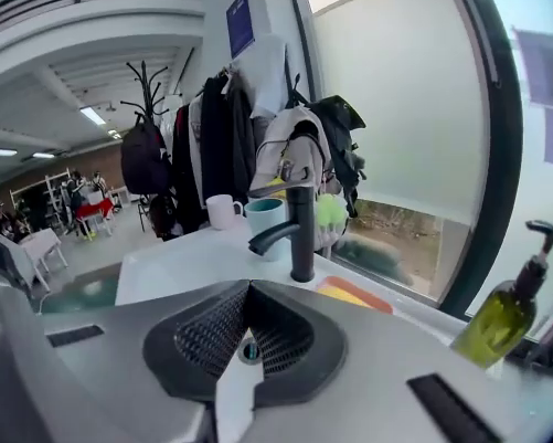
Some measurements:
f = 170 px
pixel column 113, row 96 depth (from camera)	66 inches
pixel column 160, row 292 distance from viewpoint	11 inches
pixel column 146, row 233 distance from viewpoint	109 inches
farthest of pixel column 346, row 138 and pixel column 361, row 139	Pixel column 361, row 139
closer one (pixel column 176, row 70, pixel column 287, row 257)	Pixel column 287, row 257
Euclidean pixel column 160, row 292–pixel column 361, row 139	43 inches
direct distance pixel column 146, row 233–pixel column 287, row 257	140 inches
